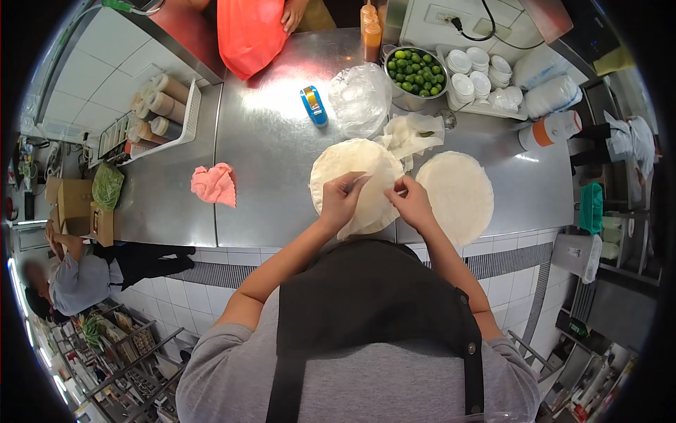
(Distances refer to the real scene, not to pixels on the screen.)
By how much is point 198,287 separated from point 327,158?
187.0 cm

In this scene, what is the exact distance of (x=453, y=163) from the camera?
531 mm

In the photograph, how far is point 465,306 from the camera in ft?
0.720

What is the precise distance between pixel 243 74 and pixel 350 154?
44.9 cm

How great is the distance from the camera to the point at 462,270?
349mm

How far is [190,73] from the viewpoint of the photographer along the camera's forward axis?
51.7cm

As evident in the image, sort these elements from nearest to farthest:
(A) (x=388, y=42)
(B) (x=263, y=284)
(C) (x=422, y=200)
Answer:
(B) (x=263, y=284), (C) (x=422, y=200), (A) (x=388, y=42)

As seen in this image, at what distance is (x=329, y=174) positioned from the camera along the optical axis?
1.900ft

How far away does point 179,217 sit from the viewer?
0.635 m

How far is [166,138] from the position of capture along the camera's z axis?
51.1 centimetres

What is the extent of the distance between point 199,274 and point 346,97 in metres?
1.910

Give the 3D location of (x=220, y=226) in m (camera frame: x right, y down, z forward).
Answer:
(-0.376, 0.047, 0.619)

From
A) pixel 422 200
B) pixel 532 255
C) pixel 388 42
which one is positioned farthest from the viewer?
pixel 532 255

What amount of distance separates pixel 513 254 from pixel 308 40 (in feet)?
7.308

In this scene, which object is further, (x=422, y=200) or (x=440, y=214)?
(x=440, y=214)

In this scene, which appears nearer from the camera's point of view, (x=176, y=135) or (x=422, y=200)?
(x=422, y=200)

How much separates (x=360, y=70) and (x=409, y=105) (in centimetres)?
17.6

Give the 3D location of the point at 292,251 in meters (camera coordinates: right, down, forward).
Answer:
(-0.083, 0.071, 0.387)

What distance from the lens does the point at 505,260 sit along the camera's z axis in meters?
1.601

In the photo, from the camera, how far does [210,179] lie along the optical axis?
1.878 ft

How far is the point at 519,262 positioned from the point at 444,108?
5.950 feet

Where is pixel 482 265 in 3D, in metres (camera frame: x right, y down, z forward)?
(1.291, 0.476, 1.596)

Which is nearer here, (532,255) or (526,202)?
(526,202)
